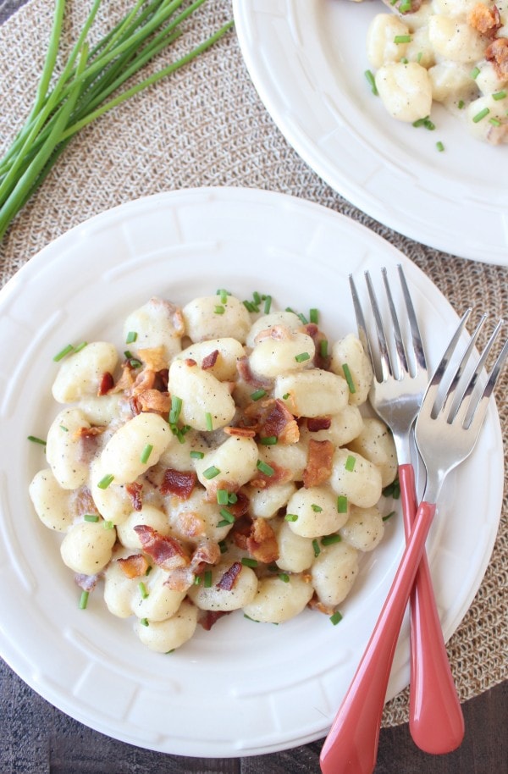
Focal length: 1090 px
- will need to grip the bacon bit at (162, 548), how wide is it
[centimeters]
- roughly 1.1 centimeters
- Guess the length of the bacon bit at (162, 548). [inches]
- It's about 1.0 inches long.
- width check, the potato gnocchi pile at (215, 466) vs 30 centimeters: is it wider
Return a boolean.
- false
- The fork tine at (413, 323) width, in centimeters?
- Around 0.4 centimeters, I'd say.
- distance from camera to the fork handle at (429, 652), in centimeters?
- The depth is 44.9 centimeters.
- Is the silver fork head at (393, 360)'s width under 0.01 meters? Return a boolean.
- false
